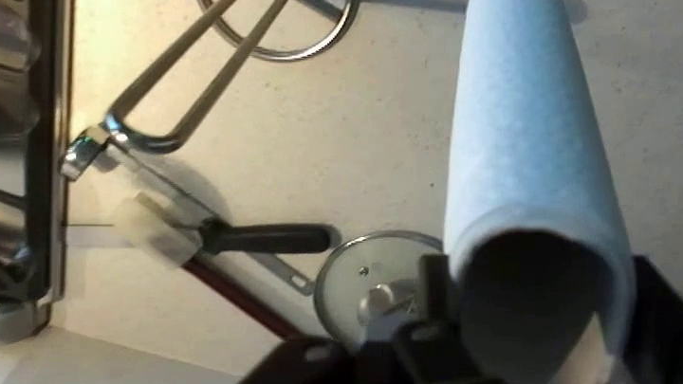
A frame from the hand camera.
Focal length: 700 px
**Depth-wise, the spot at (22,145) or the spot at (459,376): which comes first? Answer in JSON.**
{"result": "spot at (459,376)"}

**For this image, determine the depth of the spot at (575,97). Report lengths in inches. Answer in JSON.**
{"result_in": 7.7}

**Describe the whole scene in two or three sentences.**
A pale countertop holds a spatula-like utensil with a black handle, a round glass lid with a metal rim, and some shiny metal items, with part of what looks like a stove along the left edge. A white roll that looks like paper towel, with a bluish tint and an open hollow end, stands out on the right. Dark parts, probably of the gripper, show along the bottom.

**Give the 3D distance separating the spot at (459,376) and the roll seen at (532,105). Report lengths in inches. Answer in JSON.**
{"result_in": 4.0}

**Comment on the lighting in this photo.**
The light is uneven, with a warm glow at the upper left and a cooler, dimmer tone on the right.

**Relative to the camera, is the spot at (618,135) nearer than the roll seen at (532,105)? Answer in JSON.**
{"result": false}

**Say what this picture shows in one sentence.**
It shows a close view of a kitchen counter with a white paper roll, a glass lid, a black-handled utensil and metal items on or above it.

